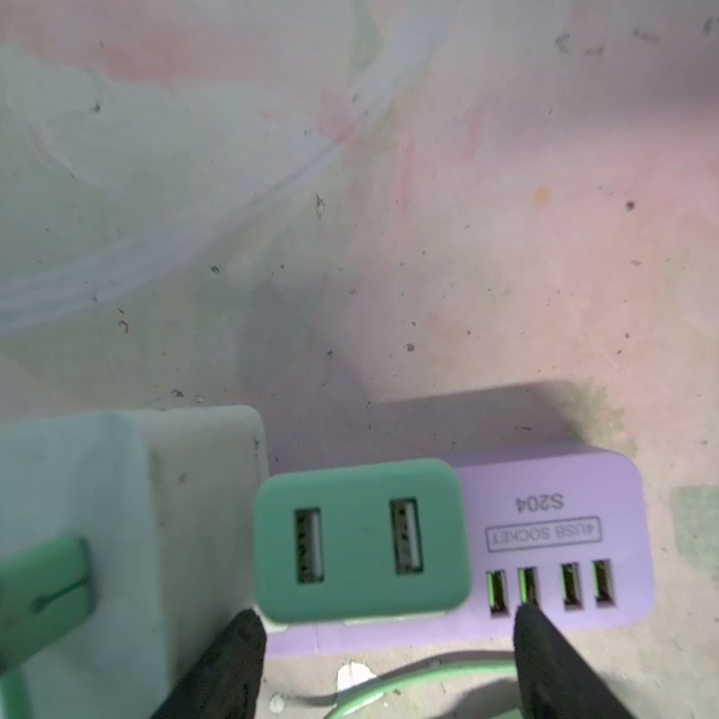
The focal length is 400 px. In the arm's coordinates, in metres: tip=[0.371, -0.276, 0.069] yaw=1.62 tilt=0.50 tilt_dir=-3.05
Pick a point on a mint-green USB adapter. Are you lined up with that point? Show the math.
Mint-green USB adapter: at (362, 543)
Spot straight below the gripper: (391, 533)
Error right in the image ≈ -0.004 m
Error up in the image ≈ 0.021 m (measured in the arm's xy plane; from this camera angle, the point appears below the landing spot)
Image right, in the arm's axes = (cos(yaw), sin(yaw)) = (cos(1.62), sin(1.62)) = (-0.049, 0.999)
Image up, in the arm's axes = (-sin(yaw), cos(yaw)) = (-0.999, -0.049)
Move = error right × image right + error up × image up = -0.004 × (-0.049, 0.999) + 0.021 × (-0.999, -0.049) = (-0.021, -0.005) m
New position = tip + move = (0.371, -0.276) + (-0.021, -0.005) = (0.350, -0.281) m
Distance to move = √((-0.021)² + (-0.005)²) = 0.022 m
Lined up (within 0.02 m)? 0.022 ≥ 0.02, so no
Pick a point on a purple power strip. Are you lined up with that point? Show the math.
Purple power strip: at (553, 503)
Spot straight below the gripper: (391, 533)
Error right in the image ≈ 0.049 m
Error up in the image ≈ 0.018 m
Image right, in the arm's axes = (cos(yaw), sin(yaw)) = (cos(1.62), sin(1.62)) = (-0.049, 0.999)
Image up, in the arm's axes = (-sin(yaw), cos(yaw)) = (-0.999, -0.049)
Move = error right × image right + error up × image up = 0.049 × (-0.049, 0.999) + 0.018 × (-0.999, -0.049) = (-0.020, 0.048) m
New position = tip + move = (0.371, -0.276) + (-0.020, 0.048) = (0.351, -0.228) m
Distance to move = √((-0.020)² + 0.048²) = 0.052 m
Lined up (within 0.02 m)? 0.052 ≥ 0.02, so no
